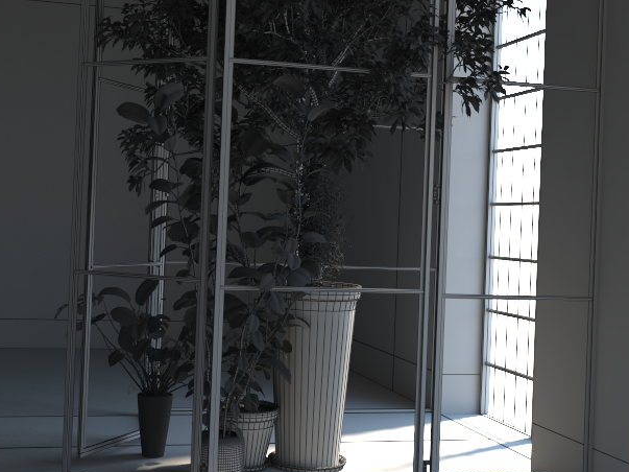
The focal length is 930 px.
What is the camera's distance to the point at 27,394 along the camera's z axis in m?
7.37

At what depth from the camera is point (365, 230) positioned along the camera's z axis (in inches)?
361

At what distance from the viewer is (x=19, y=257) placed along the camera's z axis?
981 centimetres

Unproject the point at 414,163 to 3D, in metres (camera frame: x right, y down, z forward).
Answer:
(0.86, -0.63, 8.07)

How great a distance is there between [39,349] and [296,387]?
5.21 m

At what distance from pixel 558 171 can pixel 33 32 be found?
21.1ft

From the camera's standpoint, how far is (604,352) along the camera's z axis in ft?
16.6

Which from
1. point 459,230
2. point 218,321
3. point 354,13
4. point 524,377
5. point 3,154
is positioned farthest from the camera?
point 3,154

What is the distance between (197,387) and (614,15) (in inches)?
116

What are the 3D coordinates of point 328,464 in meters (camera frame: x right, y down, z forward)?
(0.08, 1.35, 5.54)

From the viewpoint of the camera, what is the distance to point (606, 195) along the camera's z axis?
5072mm

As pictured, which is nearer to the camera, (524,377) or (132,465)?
(132,465)

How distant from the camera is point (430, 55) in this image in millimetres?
4823

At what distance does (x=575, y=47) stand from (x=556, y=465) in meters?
2.40

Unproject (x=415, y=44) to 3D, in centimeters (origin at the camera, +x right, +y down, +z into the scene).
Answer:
(50, -95, 463)

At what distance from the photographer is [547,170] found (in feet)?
18.5

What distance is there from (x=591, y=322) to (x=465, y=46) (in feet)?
5.38

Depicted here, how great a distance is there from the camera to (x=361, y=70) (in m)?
4.71

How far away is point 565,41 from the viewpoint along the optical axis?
18.0 feet

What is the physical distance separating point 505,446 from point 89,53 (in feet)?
20.3

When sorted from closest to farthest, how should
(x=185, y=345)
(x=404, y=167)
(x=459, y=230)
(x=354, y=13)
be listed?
(x=185, y=345) → (x=354, y=13) → (x=459, y=230) → (x=404, y=167)

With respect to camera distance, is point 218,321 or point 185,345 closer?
point 218,321

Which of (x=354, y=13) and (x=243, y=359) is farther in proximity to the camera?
(x=354, y=13)
